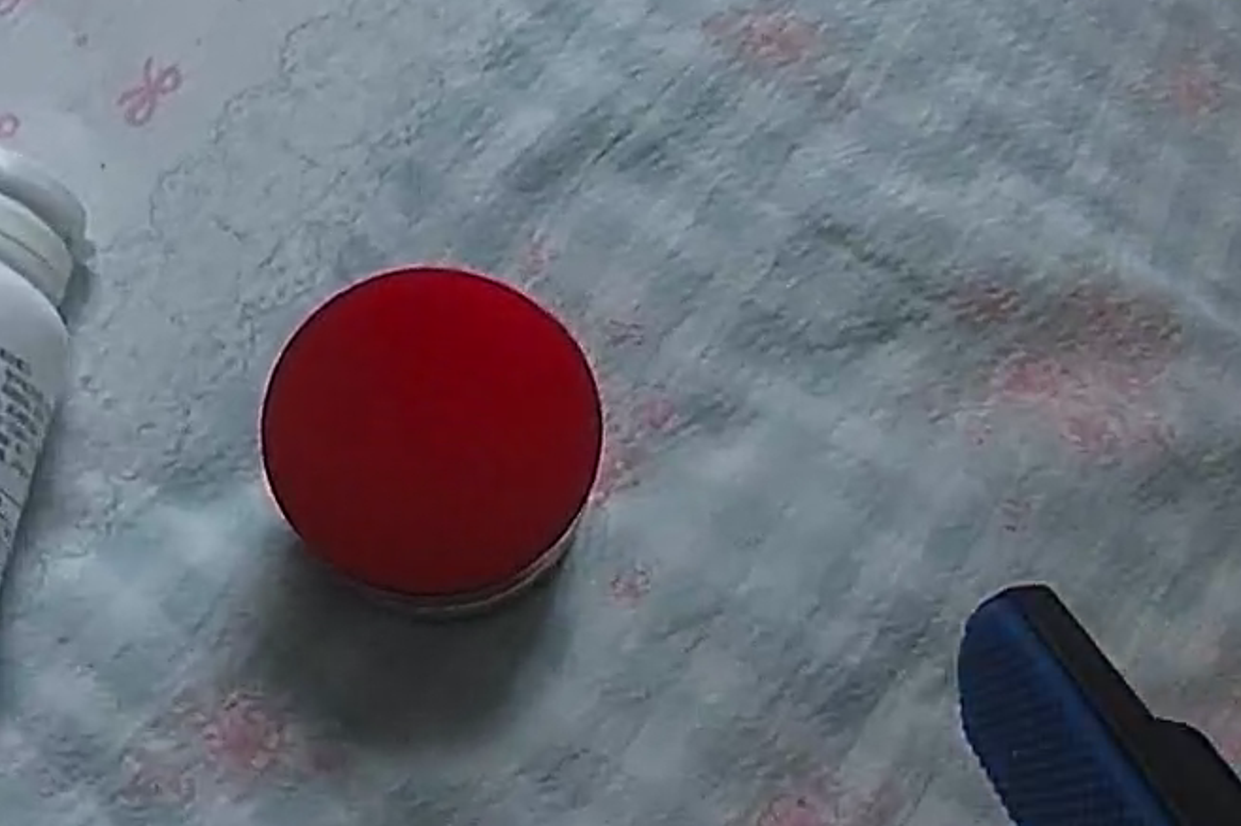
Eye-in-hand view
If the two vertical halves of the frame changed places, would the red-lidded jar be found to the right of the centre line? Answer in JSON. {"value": "yes"}
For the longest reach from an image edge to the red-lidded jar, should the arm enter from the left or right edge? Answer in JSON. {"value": "right"}
